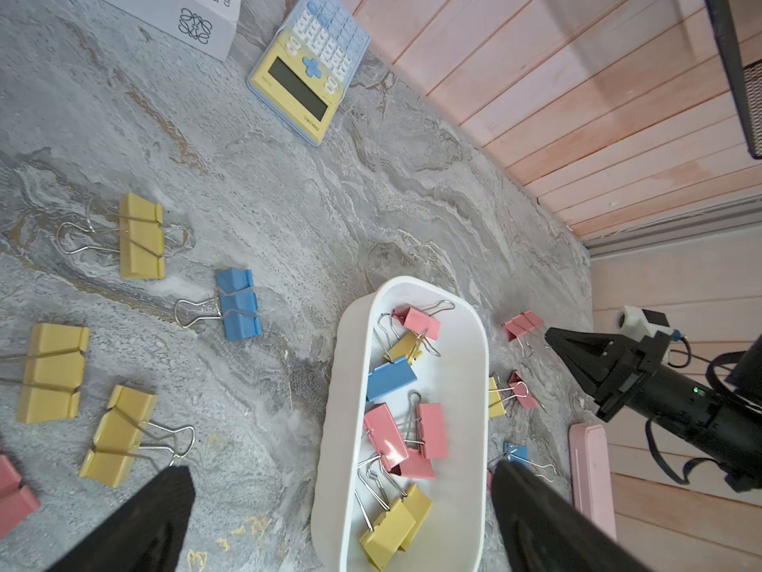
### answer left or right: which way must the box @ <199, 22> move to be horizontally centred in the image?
right

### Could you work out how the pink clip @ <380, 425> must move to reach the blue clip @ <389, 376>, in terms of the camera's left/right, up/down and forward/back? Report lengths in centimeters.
1.0 cm to the right / 4.1 cm up / 0.7 cm forward

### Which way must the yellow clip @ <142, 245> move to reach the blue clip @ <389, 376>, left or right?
right

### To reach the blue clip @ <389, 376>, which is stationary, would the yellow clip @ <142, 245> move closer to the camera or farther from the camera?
farther

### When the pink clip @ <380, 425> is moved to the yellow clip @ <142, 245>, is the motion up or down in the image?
up

